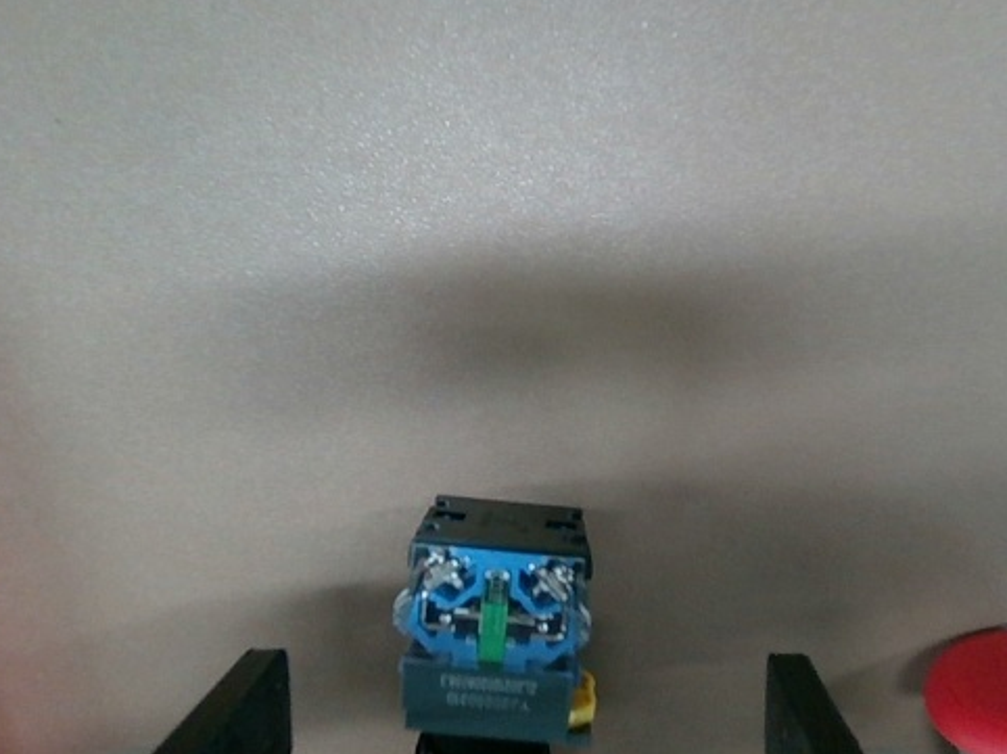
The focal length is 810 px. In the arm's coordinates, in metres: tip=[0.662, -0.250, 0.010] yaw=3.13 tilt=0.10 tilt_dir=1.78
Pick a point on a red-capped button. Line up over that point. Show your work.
Red-capped button: at (498, 635)
Spot straight below the gripper: (530, 670)
Offset right in the image: about -0.006 m
Offset up in the image: about 0.013 m
Image right, in the arm's axes = (cos(yaw), sin(yaw)) = (cos(3.13), sin(3.13)) = (-1.000, 0.012)
Image up, in the arm's axes = (-sin(yaw), cos(yaw)) = (-0.012, -1.000)
Move = offset right * image right + offset up * image up = -0.006 * (-1.000, 0.012) + 0.013 * (-0.012, -1.000) = (0.006, -0.013) m
Target = tip + move = (0.662, -0.250) + (0.006, -0.013) = (0.668, -0.263) m
Length of the move = sqrt(0.006^2 + (-0.013)^2) = 0.014 m
Lined up before moving (within 0.02 m)? 0.014 < 0.02, so yes
